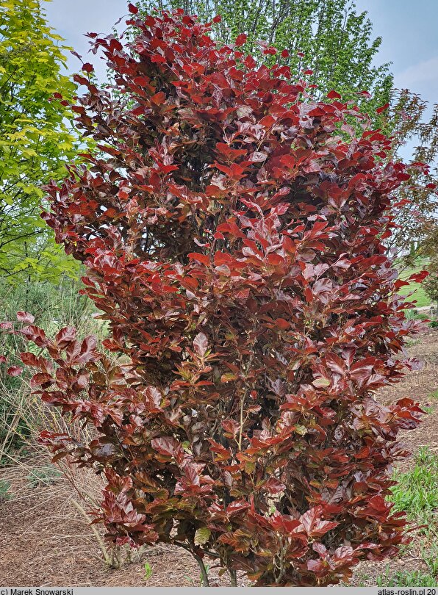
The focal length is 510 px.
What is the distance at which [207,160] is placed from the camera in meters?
2.39

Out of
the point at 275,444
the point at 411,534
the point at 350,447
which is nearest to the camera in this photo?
the point at 275,444

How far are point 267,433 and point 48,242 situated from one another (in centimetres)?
610

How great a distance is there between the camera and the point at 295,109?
7.35 ft

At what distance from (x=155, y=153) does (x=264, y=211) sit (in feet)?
1.71

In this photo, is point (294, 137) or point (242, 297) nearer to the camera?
point (242, 297)

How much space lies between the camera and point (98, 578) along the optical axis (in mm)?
3354

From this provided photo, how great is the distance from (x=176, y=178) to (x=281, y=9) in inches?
453

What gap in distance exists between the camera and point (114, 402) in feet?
7.18

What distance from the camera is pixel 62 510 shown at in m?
4.53

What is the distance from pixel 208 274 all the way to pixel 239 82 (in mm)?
1013

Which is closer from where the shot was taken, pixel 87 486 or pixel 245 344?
pixel 245 344

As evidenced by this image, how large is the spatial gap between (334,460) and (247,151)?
131cm

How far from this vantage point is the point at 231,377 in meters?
1.95

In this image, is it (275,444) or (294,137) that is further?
(294,137)

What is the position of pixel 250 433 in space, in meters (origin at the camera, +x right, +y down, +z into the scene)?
(0.14, 0.60, 2.22)

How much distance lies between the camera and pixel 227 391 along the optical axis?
6.72 feet

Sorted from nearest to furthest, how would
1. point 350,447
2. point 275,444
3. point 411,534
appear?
point 275,444, point 350,447, point 411,534

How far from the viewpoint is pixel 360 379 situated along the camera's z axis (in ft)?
5.88

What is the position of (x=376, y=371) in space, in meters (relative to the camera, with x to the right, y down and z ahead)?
(0.63, 0.29, 2.02)

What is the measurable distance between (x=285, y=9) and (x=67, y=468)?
38.9 feet

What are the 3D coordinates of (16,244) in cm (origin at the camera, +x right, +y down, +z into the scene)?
(-282, -73, 705)

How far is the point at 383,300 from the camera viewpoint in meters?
2.33
